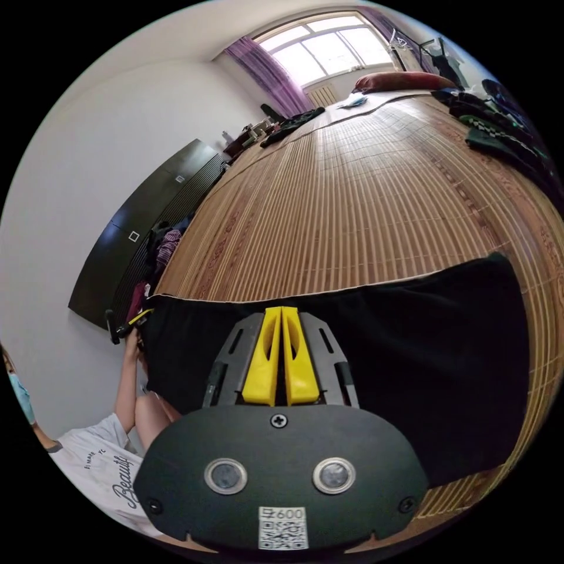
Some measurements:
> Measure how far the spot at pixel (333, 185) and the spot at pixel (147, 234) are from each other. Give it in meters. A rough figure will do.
1.73 meters.
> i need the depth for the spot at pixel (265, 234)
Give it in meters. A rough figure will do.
0.40 meters.
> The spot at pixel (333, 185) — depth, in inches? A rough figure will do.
13 inches.
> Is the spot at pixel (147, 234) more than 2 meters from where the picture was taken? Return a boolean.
False
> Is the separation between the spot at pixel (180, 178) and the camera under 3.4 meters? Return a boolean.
True
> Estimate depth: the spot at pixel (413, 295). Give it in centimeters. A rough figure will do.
14 centimeters.
